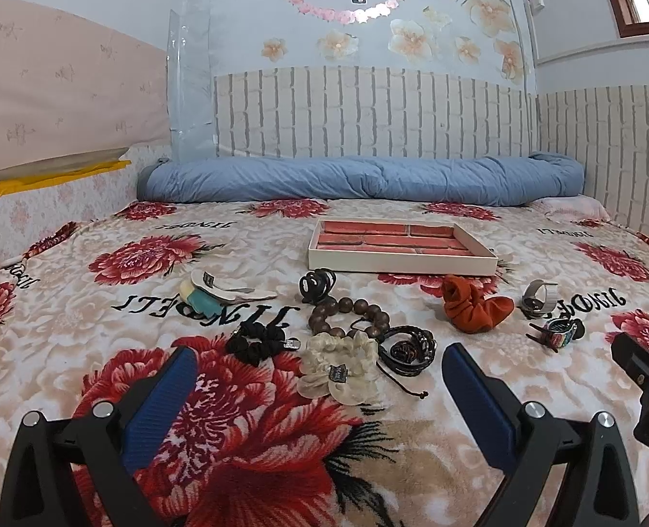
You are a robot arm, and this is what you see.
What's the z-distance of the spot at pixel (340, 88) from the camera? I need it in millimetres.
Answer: 1300 millimetres.
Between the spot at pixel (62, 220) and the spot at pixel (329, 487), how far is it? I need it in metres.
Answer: 1.000 metres.
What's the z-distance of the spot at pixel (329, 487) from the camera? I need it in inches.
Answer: 5.8 inches.
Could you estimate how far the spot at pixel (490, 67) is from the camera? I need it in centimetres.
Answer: 119.4 centimetres.
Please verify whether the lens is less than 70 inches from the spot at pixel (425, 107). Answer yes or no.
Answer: Yes.
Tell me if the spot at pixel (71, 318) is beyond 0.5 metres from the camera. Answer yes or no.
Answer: No.
